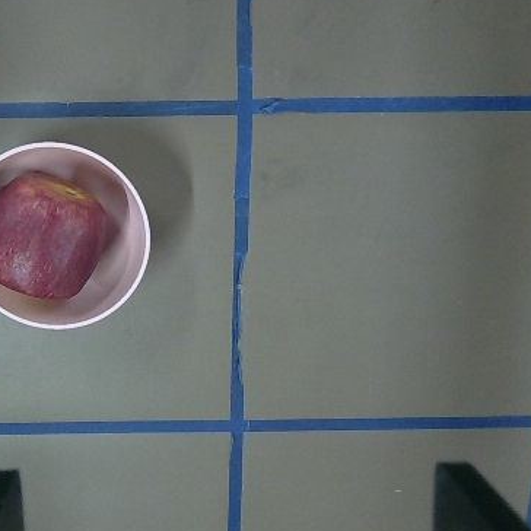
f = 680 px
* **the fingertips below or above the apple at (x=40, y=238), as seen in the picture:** Below.
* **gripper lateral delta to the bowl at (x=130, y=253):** 4.4 cm left.
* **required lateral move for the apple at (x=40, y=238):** Left.
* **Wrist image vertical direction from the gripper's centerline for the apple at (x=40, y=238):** Up.
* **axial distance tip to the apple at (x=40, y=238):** 25.8 cm.
